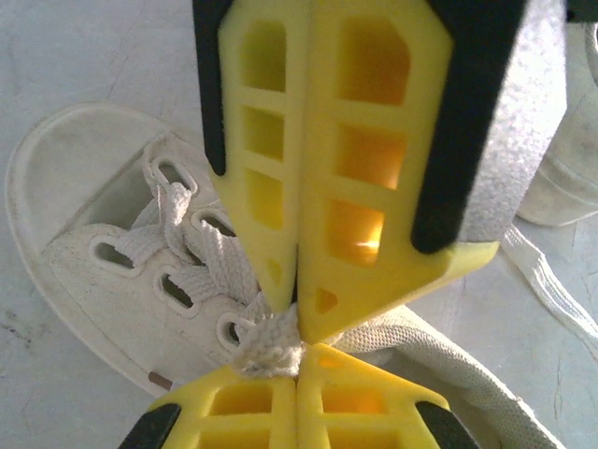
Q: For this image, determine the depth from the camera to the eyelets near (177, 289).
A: 4.9 inches.
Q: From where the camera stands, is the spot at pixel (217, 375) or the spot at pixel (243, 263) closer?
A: The spot at pixel (217, 375).
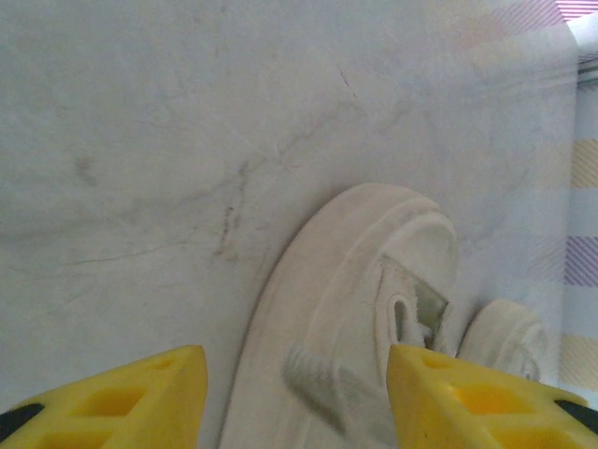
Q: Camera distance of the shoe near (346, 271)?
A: 6.1 inches.
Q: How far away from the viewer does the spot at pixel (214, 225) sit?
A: 6.0 inches.
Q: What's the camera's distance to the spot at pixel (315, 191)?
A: 7.5 inches.
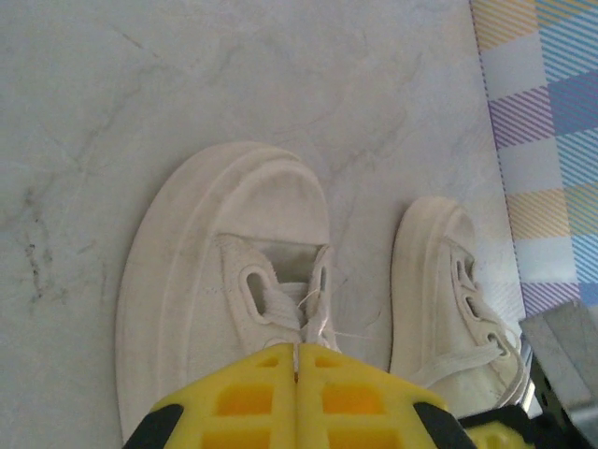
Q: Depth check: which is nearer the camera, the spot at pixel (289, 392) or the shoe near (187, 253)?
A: The spot at pixel (289, 392).
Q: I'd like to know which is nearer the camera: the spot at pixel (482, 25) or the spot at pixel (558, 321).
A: The spot at pixel (558, 321).
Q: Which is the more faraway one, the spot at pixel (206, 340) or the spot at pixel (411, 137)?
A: The spot at pixel (411, 137).
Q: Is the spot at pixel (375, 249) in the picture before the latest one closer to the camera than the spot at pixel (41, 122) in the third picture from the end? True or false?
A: True.
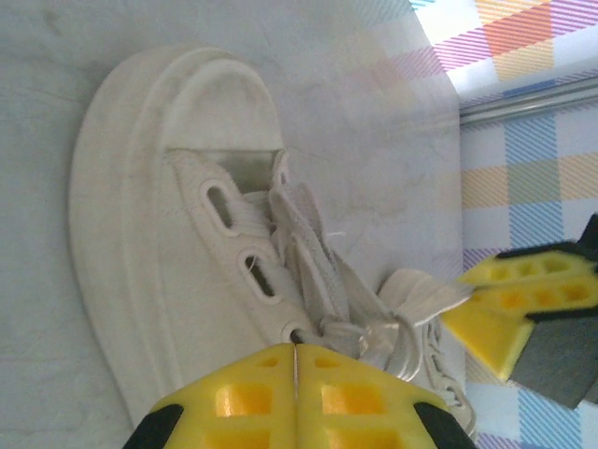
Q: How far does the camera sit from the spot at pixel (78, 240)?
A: 5.6 inches.
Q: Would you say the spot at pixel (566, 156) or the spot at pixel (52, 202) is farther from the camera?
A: The spot at pixel (566, 156).
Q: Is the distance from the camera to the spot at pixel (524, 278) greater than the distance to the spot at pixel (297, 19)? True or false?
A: False.
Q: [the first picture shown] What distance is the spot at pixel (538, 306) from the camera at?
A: 8.2 inches.
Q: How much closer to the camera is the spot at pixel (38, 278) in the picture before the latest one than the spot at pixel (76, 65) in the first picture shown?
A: 2.8 inches.
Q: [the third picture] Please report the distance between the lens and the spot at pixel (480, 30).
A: 25.3 inches.
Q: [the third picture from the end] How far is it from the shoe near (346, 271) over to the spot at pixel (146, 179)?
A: 3.4 inches.
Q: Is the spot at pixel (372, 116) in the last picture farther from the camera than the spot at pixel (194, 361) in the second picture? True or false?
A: True.
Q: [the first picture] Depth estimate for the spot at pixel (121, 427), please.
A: 6.3 inches.
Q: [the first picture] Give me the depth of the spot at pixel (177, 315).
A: 4.7 inches.
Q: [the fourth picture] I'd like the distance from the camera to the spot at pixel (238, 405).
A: 2.9 inches.
